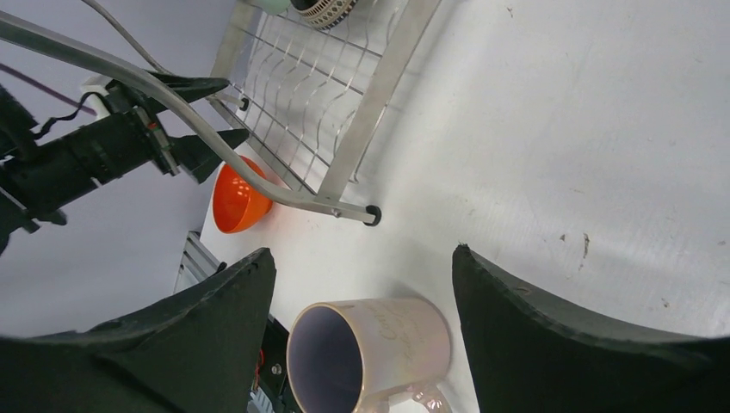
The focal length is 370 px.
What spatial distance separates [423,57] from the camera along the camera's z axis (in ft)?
1.296

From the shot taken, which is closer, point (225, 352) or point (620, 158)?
point (225, 352)

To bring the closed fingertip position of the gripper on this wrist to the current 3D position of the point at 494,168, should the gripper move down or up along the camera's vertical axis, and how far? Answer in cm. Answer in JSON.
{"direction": "up", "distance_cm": 5.4}

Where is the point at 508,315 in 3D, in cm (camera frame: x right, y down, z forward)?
(3.5, 2.6, 9.1)

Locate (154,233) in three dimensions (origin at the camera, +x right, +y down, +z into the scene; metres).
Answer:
(-0.406, 0.046, 0.710)

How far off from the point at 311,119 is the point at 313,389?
1.139 feet

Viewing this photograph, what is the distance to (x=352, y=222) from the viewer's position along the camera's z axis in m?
0.436

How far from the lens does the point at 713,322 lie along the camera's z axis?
0.716ft

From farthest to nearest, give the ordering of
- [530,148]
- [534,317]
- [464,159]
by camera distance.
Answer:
[464,159] → [530,148] → [534,317]

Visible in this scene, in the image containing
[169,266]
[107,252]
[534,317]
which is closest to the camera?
[534,317]

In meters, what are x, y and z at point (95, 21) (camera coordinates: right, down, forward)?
(-0.410, -0.285, 0.558)

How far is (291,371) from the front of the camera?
291 mm

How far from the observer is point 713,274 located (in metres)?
0.221

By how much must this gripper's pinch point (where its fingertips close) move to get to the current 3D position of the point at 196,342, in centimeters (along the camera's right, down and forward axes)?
(-3.6, 1.1, -6.9)

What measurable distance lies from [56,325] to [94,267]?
115mm

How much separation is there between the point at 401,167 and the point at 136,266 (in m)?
0.586

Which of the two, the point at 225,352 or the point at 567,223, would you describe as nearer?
the point at 225,352

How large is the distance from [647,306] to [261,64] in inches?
22.75

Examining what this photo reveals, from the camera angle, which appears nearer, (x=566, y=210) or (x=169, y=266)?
(x=566, y=210)

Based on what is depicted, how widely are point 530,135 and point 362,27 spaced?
0.834 feet

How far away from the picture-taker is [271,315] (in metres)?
0.521

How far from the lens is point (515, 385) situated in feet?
0.286

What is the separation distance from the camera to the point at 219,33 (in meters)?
0.677

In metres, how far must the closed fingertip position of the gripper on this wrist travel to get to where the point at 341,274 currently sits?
0.294

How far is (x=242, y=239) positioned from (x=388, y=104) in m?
0.336

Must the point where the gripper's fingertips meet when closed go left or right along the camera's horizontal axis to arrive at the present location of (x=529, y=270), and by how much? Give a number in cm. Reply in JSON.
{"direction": "right", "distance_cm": 13.1}

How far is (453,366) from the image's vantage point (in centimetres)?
32.4
